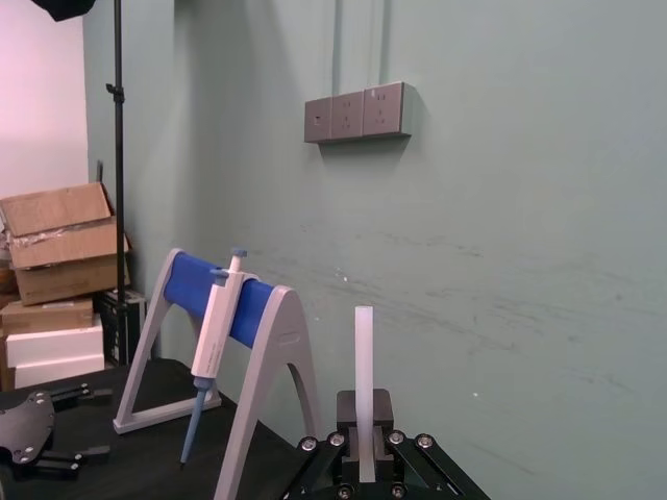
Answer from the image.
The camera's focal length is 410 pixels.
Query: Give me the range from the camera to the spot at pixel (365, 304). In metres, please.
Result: 0.845 metres
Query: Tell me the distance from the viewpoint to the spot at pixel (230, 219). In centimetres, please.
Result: 120.7 centimetres
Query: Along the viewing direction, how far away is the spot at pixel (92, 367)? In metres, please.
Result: 1.604 metres
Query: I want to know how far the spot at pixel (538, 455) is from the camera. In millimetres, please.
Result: 613 millimetres
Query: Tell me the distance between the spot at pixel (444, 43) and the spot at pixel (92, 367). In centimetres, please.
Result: 167.1 centimetres
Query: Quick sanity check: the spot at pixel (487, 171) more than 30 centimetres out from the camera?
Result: yes
